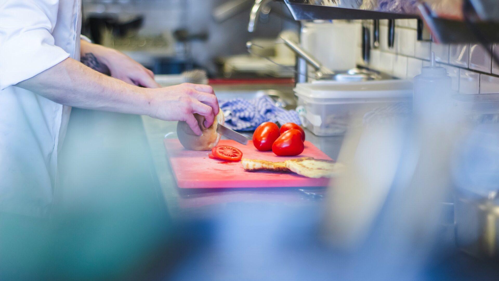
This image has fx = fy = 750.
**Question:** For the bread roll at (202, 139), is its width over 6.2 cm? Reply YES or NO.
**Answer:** YES

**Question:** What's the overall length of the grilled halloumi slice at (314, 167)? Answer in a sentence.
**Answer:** It's about 13 cm long.

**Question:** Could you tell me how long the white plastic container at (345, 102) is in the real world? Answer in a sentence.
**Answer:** I make the white plastic container at (345, 102) about 33 cm.

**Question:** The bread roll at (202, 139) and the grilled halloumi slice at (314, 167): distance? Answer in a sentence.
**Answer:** The distance is about 33 cm.

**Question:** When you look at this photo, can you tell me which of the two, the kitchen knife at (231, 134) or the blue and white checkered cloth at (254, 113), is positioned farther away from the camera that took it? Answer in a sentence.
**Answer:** The blue and white checkered cloth is more distant.

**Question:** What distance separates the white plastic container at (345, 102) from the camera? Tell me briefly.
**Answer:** 211 cm.

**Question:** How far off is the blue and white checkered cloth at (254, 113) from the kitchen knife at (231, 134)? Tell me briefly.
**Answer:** Straight line: 33 cm.

